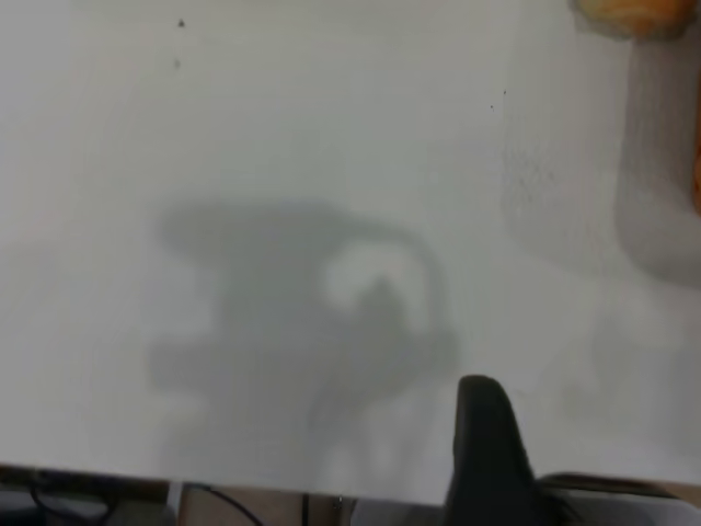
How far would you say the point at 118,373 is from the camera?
347 millimetres

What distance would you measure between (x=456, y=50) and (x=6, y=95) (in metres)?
0.230

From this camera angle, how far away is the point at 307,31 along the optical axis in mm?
350

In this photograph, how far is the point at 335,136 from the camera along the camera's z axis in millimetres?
353

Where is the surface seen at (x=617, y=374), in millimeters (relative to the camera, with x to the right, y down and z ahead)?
(142, 57, 370)

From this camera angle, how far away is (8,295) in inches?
13.44

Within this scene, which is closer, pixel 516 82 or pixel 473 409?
pixel 473 409

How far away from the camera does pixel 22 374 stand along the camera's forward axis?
34.3 centimetres

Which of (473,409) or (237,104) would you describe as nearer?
(473,409)

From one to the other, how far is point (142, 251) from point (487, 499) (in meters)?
0.292

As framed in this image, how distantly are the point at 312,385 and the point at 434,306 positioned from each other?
0.077 m

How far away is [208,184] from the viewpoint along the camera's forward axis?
0.348m

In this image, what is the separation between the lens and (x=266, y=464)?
35.5cm

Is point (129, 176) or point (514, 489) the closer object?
point (514, 489)

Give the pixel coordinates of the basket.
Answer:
(698, 164)

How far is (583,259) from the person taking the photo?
14.43 inches

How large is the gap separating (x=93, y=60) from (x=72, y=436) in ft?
0.628

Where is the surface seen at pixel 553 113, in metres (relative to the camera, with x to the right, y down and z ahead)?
(0.105, -0.085, 0.363)

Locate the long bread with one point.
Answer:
[630, 14]
